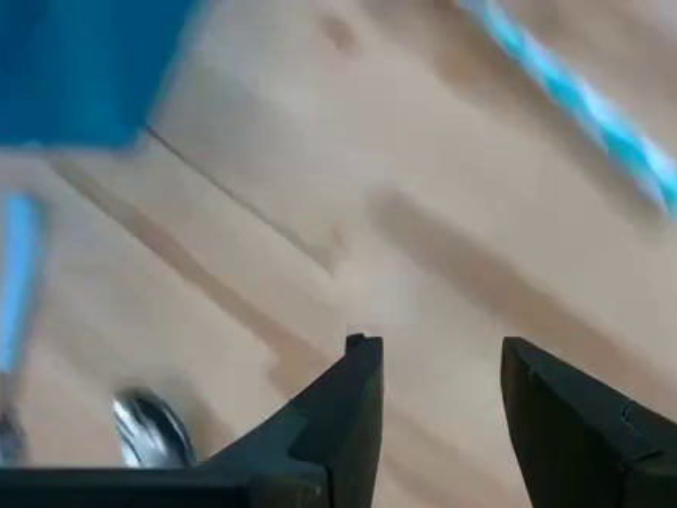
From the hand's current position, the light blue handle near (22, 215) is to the left.
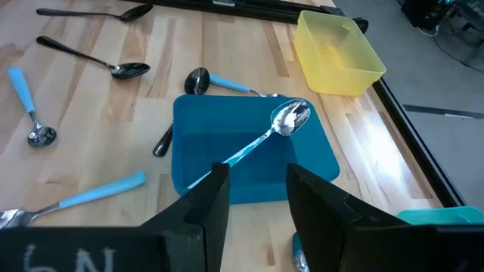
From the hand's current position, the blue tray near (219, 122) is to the left.
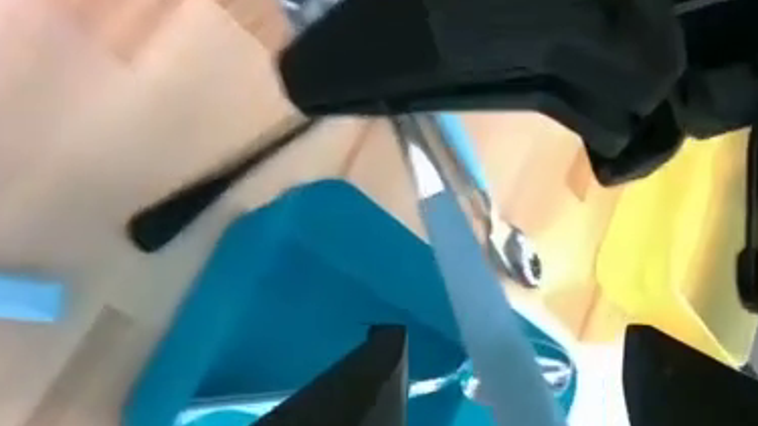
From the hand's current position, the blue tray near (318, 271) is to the left.
